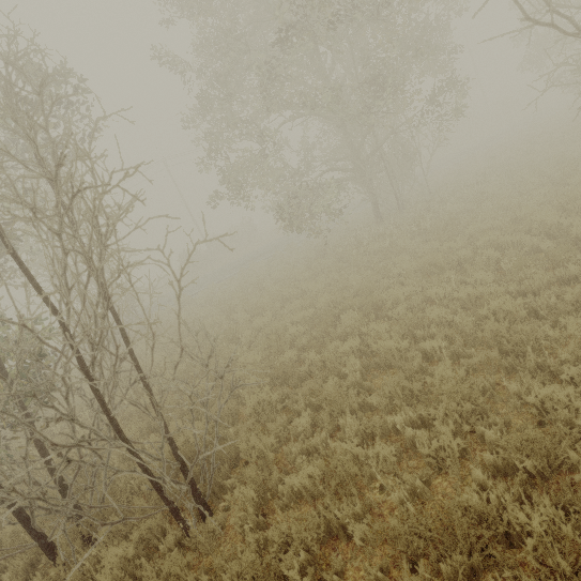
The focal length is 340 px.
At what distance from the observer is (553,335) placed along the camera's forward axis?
4.84 m

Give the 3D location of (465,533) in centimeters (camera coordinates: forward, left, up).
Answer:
(325, -155, -216)

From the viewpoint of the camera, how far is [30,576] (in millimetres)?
5342

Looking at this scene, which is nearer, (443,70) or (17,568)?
(17,568)

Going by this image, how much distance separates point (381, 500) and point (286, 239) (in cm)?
2392

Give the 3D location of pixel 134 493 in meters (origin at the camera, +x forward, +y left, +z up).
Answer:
(6.25, 2.84, -3.66)

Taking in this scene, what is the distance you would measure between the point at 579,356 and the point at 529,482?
186 centimetres

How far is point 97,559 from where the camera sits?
4.94 m

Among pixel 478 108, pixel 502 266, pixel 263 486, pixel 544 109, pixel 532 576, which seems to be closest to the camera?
pixel 532 576

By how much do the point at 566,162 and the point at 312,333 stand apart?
11.2 metres

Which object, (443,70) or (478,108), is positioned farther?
(478,108)

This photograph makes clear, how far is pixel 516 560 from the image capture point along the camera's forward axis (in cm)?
328

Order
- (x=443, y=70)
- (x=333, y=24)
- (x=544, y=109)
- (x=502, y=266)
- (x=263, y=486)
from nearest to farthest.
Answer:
(x=263, y=486) → (x=502, y=266) → (x=333, y=24) → (x=443, y=70) → (x=544, y=109)

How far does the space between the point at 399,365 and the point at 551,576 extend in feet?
11.6

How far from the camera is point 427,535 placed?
3372 millimetres

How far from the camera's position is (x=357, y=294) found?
34.9ft

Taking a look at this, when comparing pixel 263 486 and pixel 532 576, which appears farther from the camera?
pixel 263 486

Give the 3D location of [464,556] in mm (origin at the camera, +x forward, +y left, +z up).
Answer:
(3170, -1502, -2304)

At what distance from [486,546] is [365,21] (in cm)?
1651

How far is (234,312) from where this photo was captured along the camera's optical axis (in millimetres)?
13617
